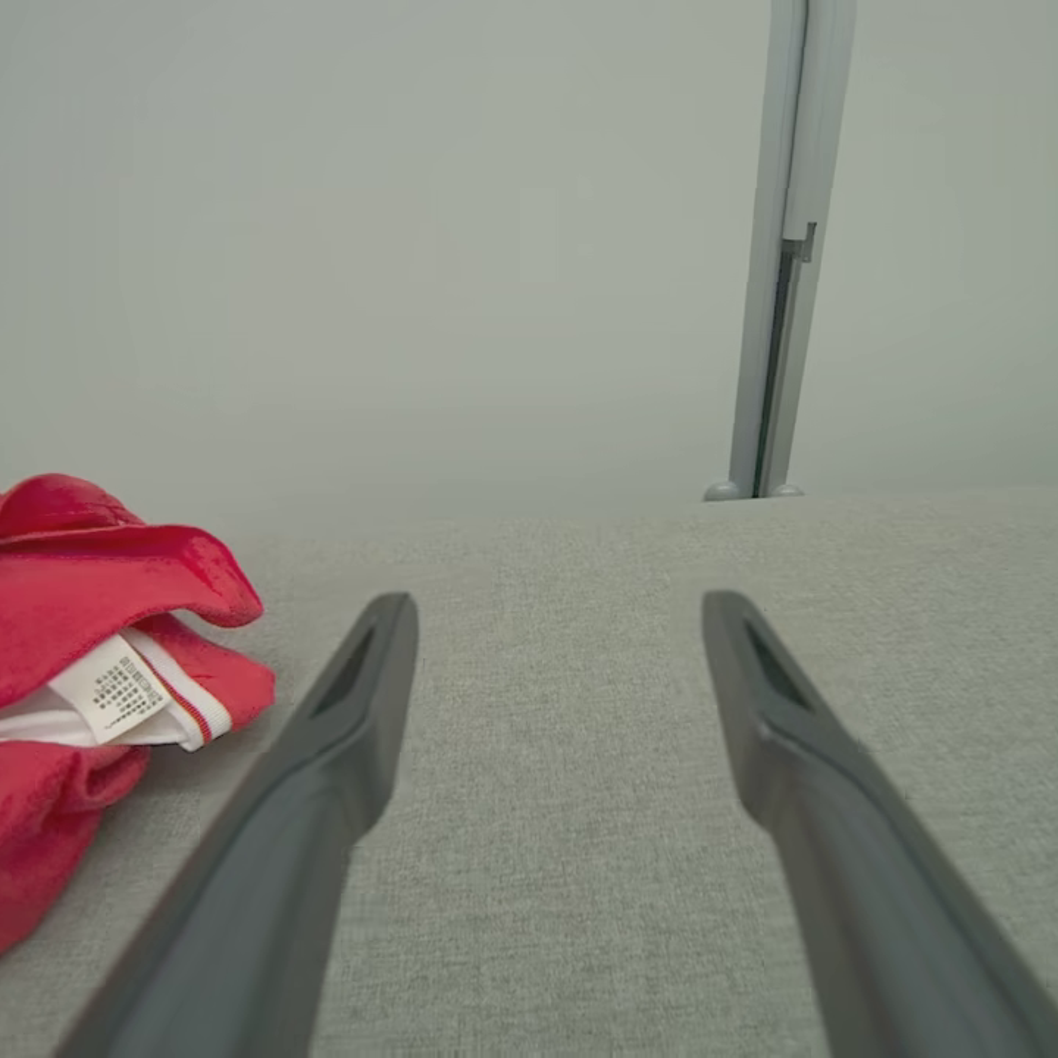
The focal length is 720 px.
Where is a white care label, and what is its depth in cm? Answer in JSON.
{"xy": [109, 685], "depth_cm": 23.4}
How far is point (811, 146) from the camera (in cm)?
63.0
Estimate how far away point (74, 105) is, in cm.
58.3
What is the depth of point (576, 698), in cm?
28.8
